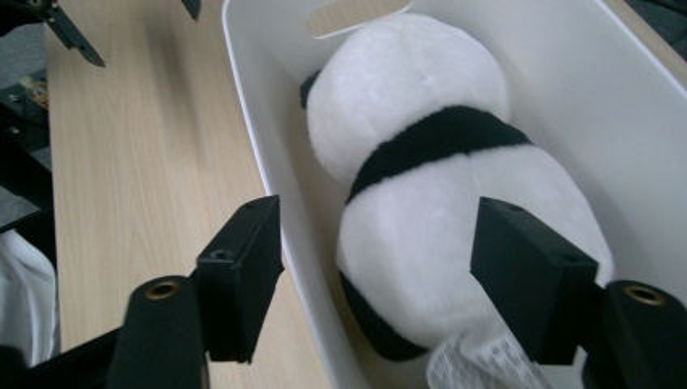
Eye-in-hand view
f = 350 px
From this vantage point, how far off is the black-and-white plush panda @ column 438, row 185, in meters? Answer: Around 0.174 m.
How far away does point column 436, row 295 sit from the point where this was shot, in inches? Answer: It's 6.3 in away.
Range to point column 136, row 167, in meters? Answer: Estimated at 0.334 m.
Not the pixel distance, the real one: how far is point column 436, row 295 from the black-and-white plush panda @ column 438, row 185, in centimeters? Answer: I get 5.3 cm.
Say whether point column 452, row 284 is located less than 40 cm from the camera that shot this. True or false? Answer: true
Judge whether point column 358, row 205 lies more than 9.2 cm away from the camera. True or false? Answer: true
